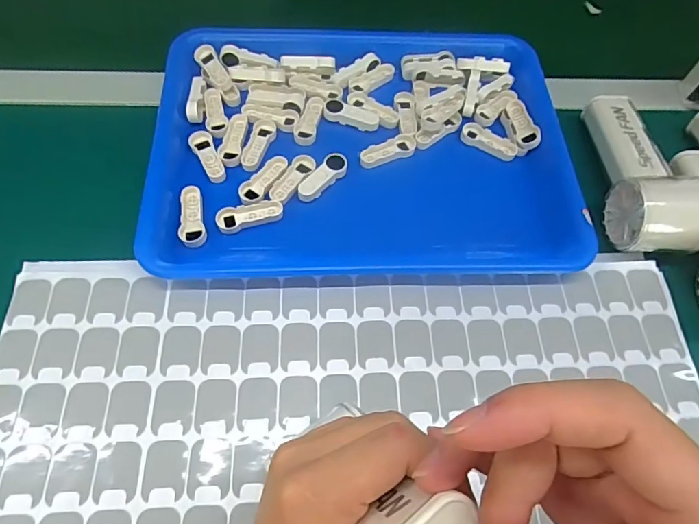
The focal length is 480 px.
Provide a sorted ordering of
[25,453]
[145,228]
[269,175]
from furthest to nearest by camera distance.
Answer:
[269,175], [145,228], [25,453]

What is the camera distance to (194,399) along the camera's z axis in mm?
308

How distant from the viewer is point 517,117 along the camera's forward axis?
423 mm

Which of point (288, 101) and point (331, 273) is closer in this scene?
point (331, 273)

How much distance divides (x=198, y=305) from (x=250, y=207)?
8.7cm

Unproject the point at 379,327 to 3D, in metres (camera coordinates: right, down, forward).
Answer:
(0.021, 0.046, 0.335)

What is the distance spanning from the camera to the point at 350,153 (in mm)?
408

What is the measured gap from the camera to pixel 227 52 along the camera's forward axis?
0.423m

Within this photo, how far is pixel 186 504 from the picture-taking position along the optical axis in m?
0.280

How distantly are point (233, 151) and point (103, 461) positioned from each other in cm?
24.5

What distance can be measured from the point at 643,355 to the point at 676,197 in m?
0.124

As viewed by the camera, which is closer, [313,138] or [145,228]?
[145,228]

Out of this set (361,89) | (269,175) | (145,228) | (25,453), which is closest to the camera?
(25,453)

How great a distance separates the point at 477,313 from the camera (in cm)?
34.7

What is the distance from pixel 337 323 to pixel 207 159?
17.4cm

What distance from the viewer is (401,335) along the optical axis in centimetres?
33.3

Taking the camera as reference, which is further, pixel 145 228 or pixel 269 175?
pixel 269 175

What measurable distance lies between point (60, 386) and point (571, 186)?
395 mm

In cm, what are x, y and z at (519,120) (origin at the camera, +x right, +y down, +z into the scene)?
(15.0, -12.5, 42.1)

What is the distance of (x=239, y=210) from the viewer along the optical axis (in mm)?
369

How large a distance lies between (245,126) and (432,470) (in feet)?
1.085

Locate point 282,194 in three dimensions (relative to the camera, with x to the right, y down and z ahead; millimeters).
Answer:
(-53, -53, 378)

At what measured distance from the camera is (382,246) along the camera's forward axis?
14.86 inches
